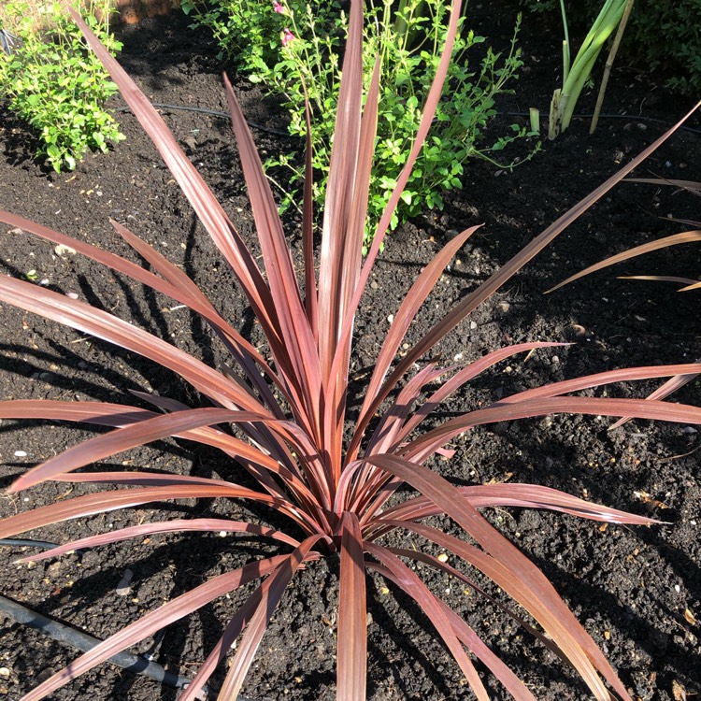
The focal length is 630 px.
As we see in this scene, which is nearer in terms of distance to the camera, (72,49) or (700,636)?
(700,636)

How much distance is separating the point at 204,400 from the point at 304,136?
1241 mm

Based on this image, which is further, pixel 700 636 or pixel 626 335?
pixel 626 335

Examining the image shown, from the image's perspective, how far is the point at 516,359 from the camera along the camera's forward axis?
1866 mm

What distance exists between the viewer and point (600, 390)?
5.88 ft

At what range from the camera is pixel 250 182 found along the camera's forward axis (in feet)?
3.34

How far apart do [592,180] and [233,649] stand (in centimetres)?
199

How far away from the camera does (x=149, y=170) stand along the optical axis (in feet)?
8.13

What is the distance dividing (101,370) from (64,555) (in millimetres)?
550

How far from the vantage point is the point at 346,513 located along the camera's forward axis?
1.15m

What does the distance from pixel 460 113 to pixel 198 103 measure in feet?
4.26

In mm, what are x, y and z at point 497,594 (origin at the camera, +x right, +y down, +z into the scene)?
(329, 546, 1400)

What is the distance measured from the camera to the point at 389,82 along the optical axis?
2.14 m

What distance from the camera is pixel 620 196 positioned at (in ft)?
7.45

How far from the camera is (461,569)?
1.45m

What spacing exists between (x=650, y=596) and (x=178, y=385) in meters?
1.31

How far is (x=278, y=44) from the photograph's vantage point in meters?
2.73

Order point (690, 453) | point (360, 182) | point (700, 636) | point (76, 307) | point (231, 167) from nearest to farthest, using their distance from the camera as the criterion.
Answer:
point (76, 307)
point (360, 182)
point (700, 636)
point (690, 453)
point (231, 167)

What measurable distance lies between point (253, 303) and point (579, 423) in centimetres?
101

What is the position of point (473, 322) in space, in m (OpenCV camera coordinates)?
(0.39, -0.09, 1.97)

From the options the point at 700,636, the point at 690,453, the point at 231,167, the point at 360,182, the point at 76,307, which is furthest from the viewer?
the point at 231,167

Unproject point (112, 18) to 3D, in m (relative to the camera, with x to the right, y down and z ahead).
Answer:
(-1.32, -1.84, 3.47)

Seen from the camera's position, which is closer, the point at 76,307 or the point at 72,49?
the point at 76,307
